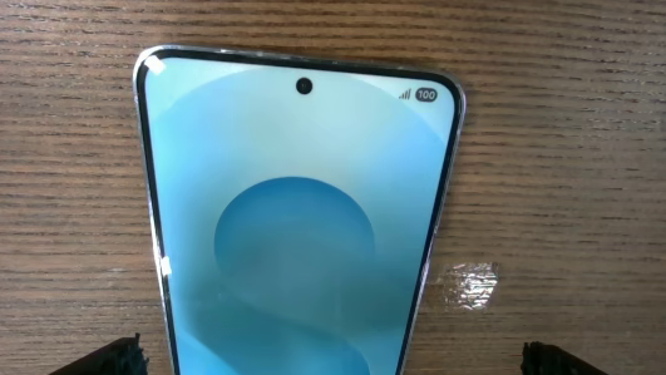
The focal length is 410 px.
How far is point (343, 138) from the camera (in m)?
0.094
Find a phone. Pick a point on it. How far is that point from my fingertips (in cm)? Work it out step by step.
Where the fingertips would meet: at (337, 363), depth ≈ 9.5 cm
Phone: at (300, 144), depth ≈ 9.4 cm
Forward = object depth − fingertip depth = 9.4 − 9.5 = -0.1 cm
Right of the fingertips ≈ -0.9 cm
Down from the fingertips ≈ -5.1 cm
Straight-line distance = √(forward² + right² + down²) = √((-0.1)² + (-0.9)² + (-5.1)²) = 5.2 cm
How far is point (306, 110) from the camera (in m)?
0.091
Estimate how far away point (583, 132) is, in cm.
10.6
